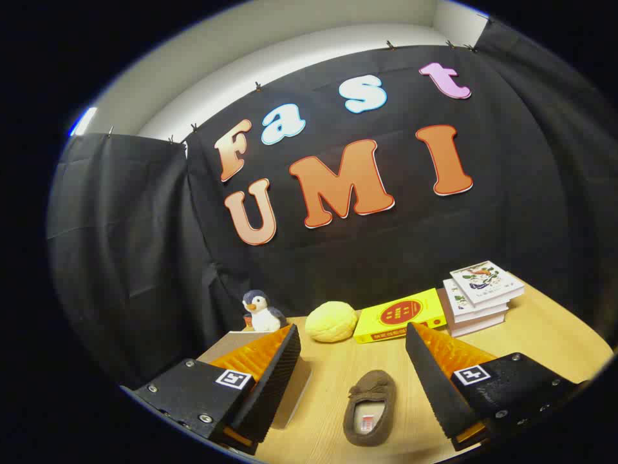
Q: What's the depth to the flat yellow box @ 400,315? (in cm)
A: 51.3 cm
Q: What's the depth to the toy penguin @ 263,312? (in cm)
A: 71.8 cm
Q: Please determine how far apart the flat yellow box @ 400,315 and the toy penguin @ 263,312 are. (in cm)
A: 47.8 cm
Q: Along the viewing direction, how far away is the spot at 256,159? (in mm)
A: 938 mm
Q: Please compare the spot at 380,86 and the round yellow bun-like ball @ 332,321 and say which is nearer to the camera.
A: The round yellow bun-like ball @ 332,321
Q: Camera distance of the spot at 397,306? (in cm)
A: 56.9 cm
